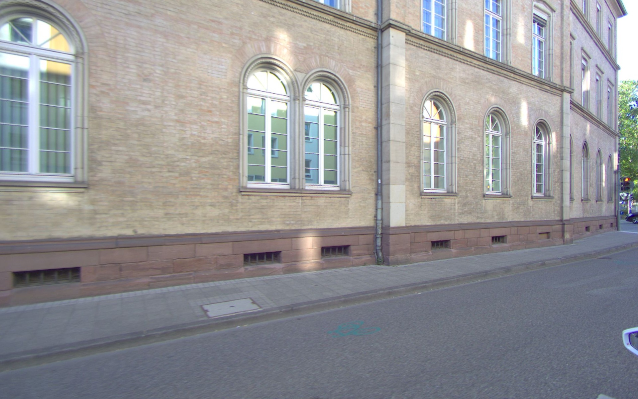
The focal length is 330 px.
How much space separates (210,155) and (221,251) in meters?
1.83

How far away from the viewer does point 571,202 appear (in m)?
15.4

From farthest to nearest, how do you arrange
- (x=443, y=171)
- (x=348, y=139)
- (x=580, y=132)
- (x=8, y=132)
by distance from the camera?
(x=580, y=132)
(x=443, y=171)
(x=348, y=139)
(x=8, y=132)

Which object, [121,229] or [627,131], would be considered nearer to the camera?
[121,229]

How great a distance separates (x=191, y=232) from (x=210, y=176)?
111 cm

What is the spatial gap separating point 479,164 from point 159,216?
30.3ft

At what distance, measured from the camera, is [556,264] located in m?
8.85

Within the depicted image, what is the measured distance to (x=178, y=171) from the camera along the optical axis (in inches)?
243

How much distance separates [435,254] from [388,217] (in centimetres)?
197

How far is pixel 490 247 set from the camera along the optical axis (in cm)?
1054

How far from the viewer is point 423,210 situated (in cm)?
913

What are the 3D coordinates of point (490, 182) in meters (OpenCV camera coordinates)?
(6.01, -0.67, 11.63)

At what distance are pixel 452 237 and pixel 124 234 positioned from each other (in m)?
8.30

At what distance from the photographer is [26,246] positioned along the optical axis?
4.96 m

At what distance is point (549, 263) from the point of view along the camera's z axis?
29.7 ft

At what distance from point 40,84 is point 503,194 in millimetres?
12439

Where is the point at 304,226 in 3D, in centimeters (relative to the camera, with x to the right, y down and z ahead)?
(-39, 54, 746)

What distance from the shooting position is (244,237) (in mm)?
6708

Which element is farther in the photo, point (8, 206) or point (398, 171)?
point (398, 171)

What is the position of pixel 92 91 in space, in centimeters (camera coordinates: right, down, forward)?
(-385, -179, 550)

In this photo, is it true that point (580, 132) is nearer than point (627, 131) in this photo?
Yes

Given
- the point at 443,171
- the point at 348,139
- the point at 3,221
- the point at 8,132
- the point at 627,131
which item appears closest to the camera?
the point at 3,221

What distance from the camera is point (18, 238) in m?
4.92
